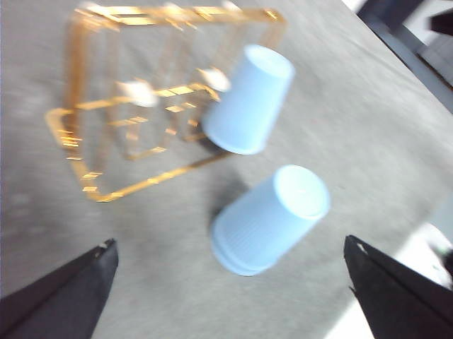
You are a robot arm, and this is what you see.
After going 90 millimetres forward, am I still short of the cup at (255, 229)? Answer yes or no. Yes
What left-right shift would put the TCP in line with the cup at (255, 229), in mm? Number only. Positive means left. -22
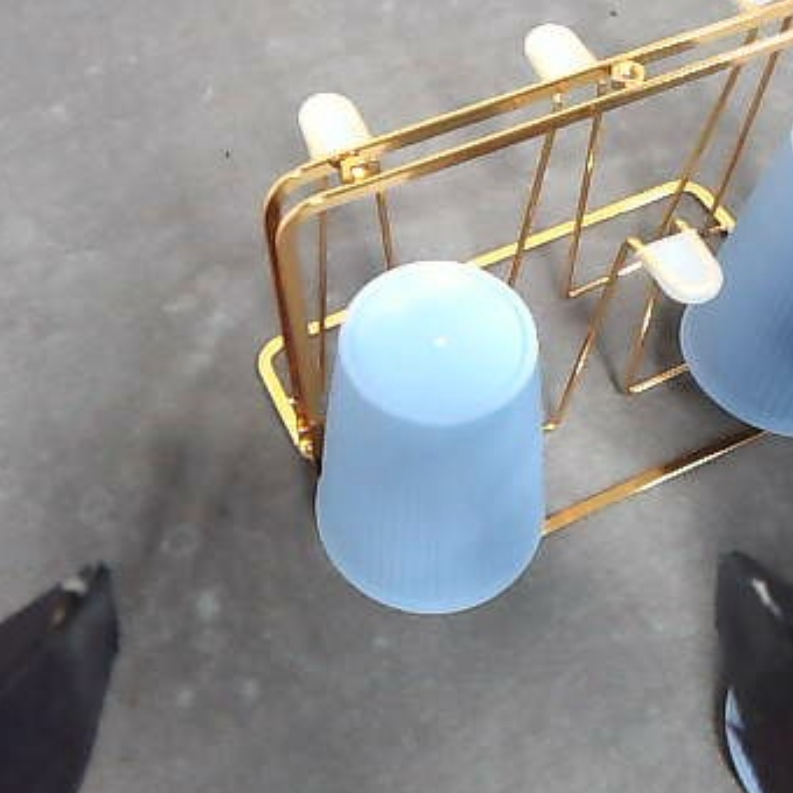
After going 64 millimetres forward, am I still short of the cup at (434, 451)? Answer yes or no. Yes
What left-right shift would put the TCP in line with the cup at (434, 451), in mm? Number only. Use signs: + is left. -3
